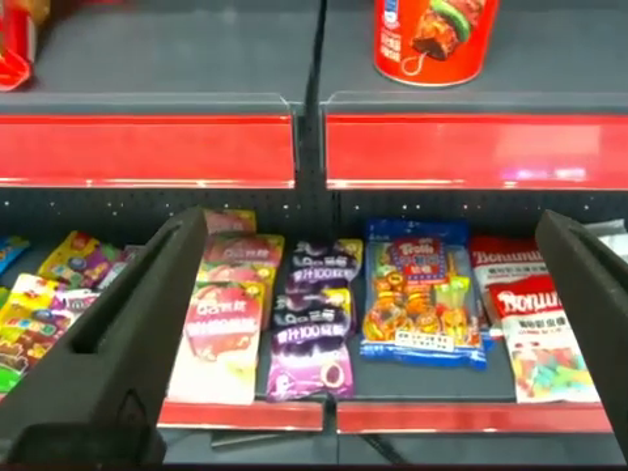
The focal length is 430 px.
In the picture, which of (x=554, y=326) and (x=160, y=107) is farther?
(x=554, y=326)

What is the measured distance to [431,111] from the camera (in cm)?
22.5

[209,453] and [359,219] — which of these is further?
[209,453]

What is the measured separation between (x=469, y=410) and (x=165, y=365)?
1.679ft

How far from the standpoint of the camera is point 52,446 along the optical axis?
0.063 metres

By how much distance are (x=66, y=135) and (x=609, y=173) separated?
0.300 meters

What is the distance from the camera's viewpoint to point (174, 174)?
9.76 inches

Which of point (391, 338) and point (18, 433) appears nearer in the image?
point (18, 433)

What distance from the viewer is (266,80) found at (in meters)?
0.249

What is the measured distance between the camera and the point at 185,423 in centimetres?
55.0

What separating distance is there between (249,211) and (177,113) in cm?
45.8

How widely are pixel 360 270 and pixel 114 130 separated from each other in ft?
1.491

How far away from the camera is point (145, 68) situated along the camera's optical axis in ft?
0.880

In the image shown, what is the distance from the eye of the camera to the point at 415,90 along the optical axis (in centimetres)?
23.8

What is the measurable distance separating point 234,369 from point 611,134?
0.475m

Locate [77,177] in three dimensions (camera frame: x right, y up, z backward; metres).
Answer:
(-0.135, 0.033, -0.254)

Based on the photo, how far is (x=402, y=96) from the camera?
0.234 meters

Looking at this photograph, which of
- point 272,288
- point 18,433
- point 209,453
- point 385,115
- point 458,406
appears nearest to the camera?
point 18,433

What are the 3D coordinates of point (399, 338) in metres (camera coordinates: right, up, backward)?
(0.110, -0.133, -0.544)

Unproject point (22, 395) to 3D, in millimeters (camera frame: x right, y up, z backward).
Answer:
(-46, -25, -70)

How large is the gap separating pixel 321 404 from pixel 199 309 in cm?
20.6

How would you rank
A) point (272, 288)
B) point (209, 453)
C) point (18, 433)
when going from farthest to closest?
point (209, 453), point (272, 288), point (18, 433)

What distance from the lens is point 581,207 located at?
2.138 ft
